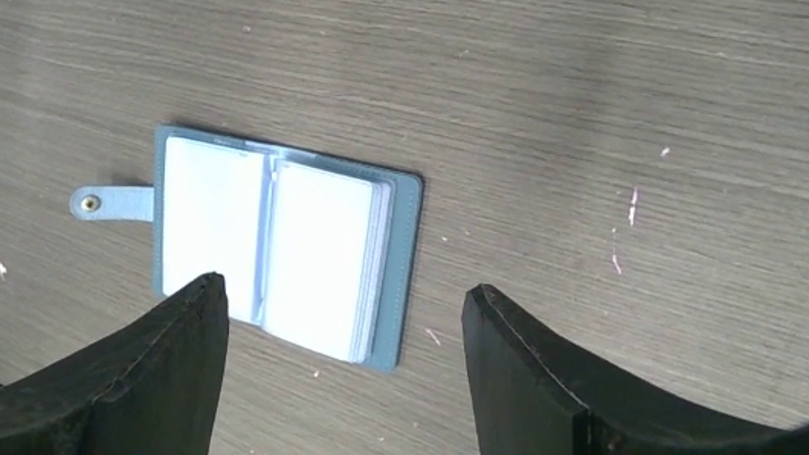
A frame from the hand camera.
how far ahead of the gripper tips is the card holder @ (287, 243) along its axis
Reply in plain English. The axial distance from the jaws to the card holder @ (287, 243) is 12.5 centimeters.
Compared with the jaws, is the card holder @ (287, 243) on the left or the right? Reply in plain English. The side of the gripper that the card holder @ (287, 243) is on is the left.
